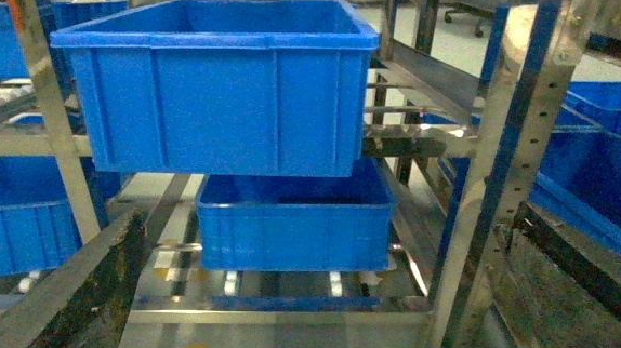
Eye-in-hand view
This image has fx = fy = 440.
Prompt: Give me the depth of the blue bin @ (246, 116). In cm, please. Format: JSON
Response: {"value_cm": 48.7}

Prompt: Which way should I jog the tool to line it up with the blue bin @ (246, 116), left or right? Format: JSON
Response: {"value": "left"}

